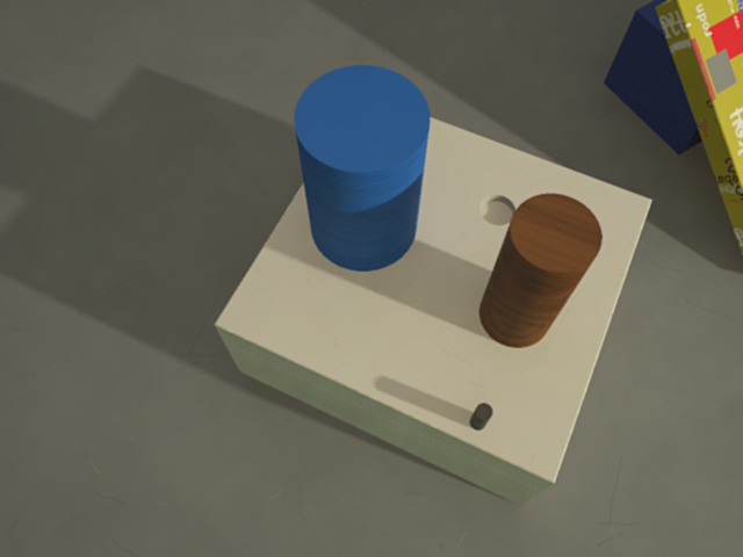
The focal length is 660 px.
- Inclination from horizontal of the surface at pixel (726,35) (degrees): 36
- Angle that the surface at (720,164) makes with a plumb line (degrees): 0
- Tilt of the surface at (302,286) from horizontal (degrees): 0
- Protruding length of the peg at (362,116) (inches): 3
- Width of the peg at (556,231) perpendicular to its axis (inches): 1
